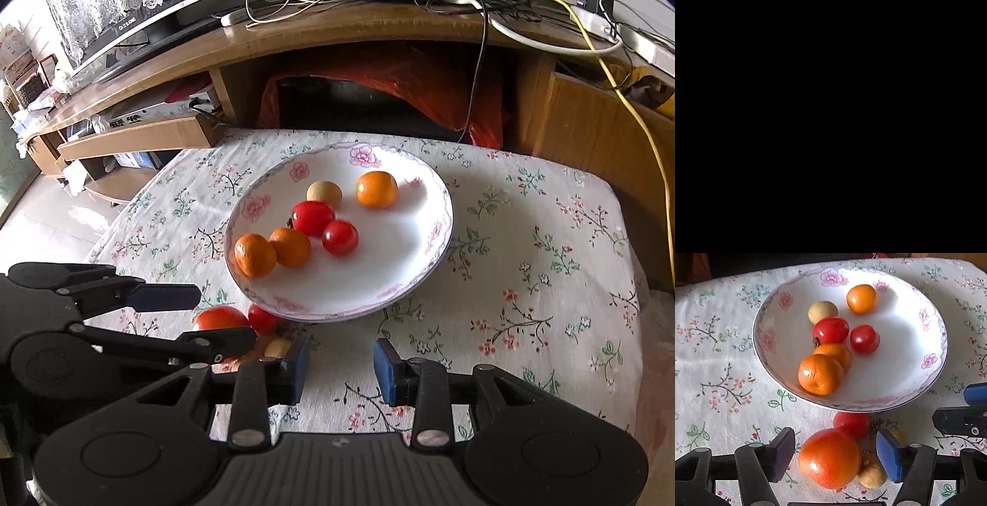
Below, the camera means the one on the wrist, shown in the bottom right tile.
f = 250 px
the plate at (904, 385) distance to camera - 0.203 m
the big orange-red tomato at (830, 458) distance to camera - 0.150 m
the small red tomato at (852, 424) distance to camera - 0.183 m
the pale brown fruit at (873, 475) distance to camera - 0.162 m
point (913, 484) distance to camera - 0.071 m
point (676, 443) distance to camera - 0.181 m
